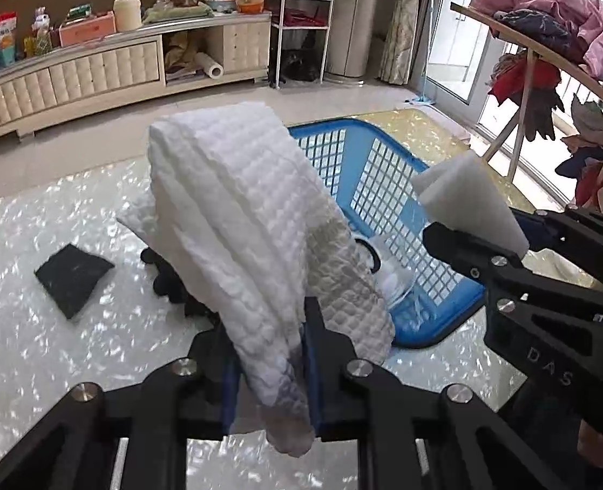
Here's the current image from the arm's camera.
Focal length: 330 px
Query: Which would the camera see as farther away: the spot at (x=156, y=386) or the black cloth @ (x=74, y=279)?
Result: the black cloth @ (x=74, y=279)
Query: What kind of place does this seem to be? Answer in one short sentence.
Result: It looks like a room in a home, with a long low cabinet and clothes hanging on a rack.
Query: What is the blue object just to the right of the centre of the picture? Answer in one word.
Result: Basket
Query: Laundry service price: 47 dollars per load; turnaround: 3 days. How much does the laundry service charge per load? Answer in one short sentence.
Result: The laundry service charges 47 dollars per load.
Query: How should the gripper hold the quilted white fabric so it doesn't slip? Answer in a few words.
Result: Pinch a thick, bunched fold firmly.
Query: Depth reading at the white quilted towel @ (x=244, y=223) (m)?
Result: ~0.098 m
